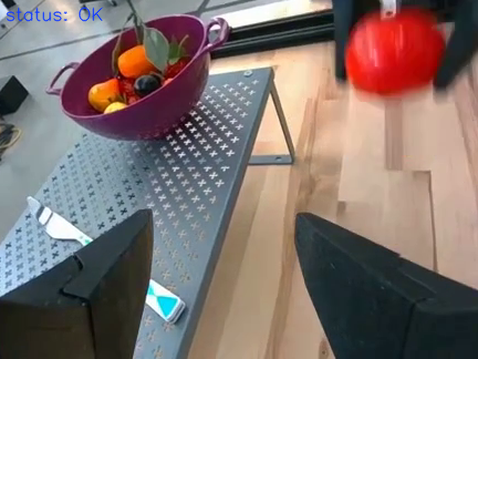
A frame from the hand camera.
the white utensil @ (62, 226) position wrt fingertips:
Left: 12.5 cm, down: 10.5 cm and forward: 18.0 cm
